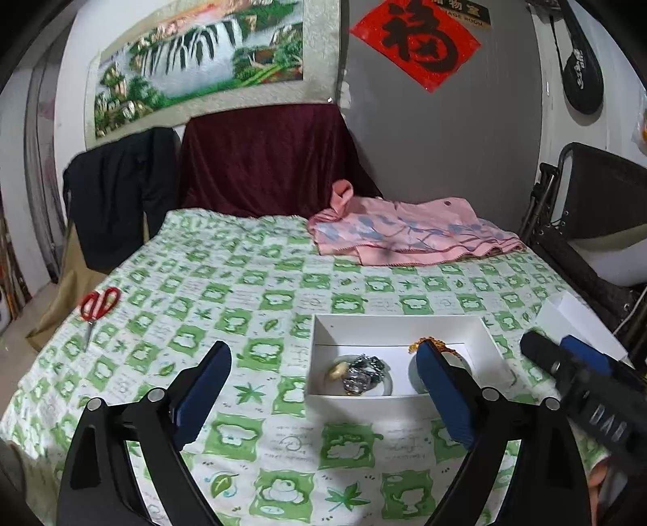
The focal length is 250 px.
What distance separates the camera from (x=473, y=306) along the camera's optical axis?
315 mm

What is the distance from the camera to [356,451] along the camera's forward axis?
0.160m

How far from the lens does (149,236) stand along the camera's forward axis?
693mm

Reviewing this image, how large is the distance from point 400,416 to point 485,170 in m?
0.833

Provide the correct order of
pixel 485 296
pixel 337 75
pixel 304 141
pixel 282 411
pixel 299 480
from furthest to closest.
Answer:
pixel 337 75 > pixel 304 141 > pixel 485 296 > pixel 282 411 > pixel 299 480

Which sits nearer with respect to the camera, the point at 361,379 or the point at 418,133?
the point at 361,379

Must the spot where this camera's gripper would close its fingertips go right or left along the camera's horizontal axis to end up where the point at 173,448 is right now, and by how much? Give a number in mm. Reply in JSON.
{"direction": "left", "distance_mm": 39}

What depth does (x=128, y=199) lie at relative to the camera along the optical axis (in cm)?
60.9

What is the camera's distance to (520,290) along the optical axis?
1.140 ft

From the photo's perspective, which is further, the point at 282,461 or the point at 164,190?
the point at 164,190

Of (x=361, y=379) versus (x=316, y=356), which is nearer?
(x=361, y=379)

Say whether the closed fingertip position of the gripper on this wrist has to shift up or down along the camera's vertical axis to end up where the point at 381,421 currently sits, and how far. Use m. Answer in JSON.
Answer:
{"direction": "down", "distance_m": 0.088}

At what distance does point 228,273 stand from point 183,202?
14.97 inches

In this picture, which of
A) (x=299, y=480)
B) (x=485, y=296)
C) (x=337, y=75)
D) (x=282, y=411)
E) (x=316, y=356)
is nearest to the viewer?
(x=299, y=480)

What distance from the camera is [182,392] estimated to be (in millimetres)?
66

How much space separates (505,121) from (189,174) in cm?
101.3

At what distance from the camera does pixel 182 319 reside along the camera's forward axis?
278 millimetres

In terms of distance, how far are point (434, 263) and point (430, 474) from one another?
352mm

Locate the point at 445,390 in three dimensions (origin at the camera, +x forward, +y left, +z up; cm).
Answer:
(7.8, -4.5, -4.2)

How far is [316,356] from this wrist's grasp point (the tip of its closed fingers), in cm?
12.4

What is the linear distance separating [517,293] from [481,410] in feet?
1.324

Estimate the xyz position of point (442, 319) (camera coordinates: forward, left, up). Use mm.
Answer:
(236, -122, -45)

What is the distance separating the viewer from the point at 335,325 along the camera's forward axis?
0.799 ft

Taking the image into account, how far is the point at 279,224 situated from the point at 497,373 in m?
0.496

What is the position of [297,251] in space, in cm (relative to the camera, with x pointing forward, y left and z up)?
(44.2, 4.8, 4.4)

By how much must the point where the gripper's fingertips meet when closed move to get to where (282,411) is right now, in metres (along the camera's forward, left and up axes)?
(0.059, 0.036, -0.081)

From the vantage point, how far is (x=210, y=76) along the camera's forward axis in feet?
1.773
